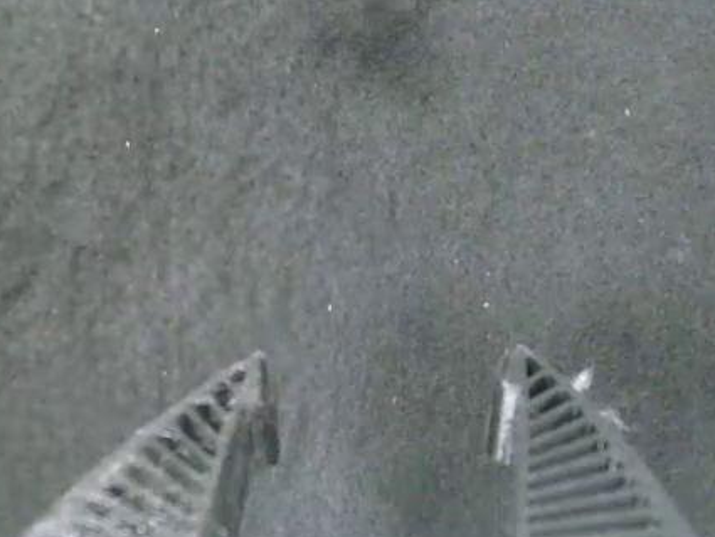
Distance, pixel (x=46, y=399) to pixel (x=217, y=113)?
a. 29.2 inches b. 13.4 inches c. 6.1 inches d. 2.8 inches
d

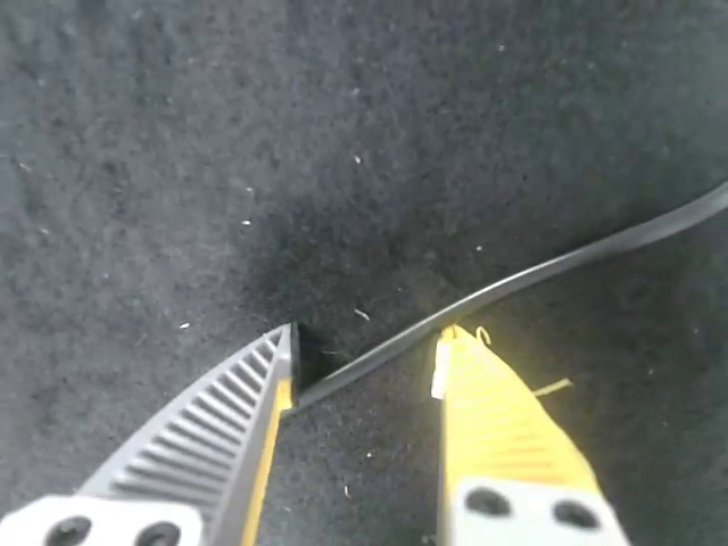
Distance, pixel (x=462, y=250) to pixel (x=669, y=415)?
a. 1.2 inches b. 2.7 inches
b

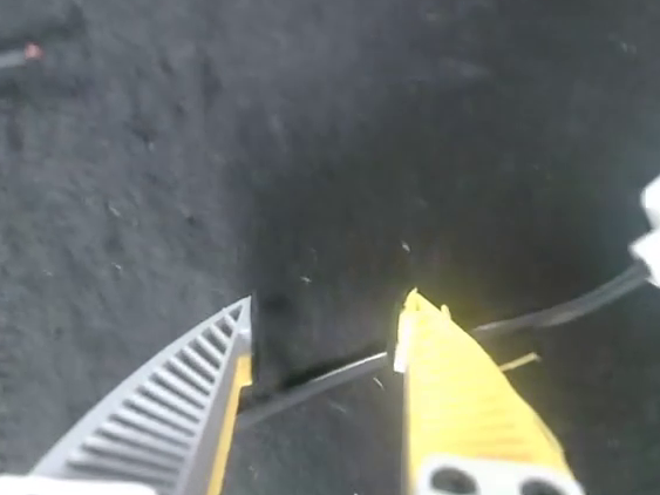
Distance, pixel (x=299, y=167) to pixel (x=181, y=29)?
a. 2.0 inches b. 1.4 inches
b

